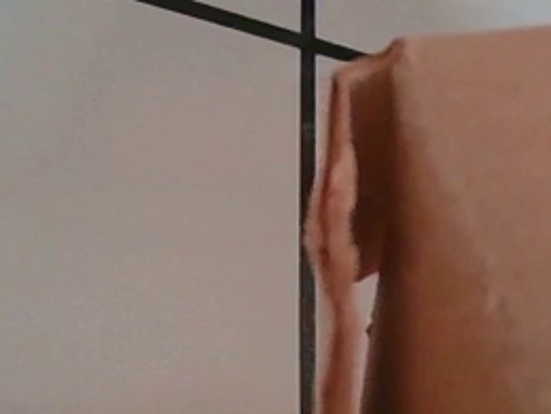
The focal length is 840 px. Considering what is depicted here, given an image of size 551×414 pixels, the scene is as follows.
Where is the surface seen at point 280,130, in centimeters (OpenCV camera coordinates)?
(0.1, -1.6, 18.8)

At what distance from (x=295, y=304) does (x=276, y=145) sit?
35 millimetres

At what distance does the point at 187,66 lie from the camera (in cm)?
18.2

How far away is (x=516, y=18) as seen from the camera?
235 millimetres

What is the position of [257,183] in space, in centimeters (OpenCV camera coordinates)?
(-0.4, -0.5, 18.1)

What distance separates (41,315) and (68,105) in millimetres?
41

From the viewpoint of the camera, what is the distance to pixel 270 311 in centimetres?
17.3

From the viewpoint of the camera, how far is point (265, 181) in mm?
182

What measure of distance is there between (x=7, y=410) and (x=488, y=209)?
4.15 inches

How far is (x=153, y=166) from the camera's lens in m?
0.17

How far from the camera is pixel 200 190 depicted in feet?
0.57

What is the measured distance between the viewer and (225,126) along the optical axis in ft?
0.60

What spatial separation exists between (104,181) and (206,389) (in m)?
0.04

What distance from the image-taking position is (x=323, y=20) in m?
0.20

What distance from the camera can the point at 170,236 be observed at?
0.17 m

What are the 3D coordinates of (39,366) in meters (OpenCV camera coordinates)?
(-0.042, 0.028, 0.149)

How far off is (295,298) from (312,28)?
0.07 meters

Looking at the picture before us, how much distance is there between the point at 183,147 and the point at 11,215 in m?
0.04
